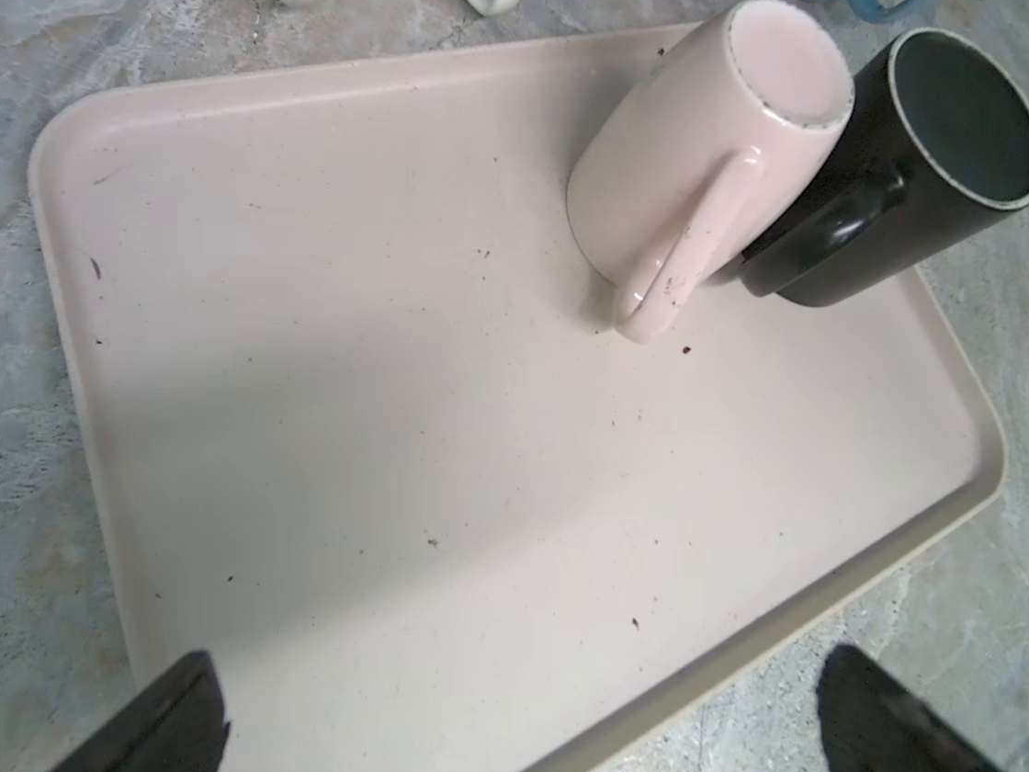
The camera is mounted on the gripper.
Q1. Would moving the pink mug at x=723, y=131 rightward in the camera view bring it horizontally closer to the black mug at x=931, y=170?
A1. yes

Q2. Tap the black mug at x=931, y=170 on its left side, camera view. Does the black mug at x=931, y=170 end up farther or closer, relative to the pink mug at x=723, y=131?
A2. farther

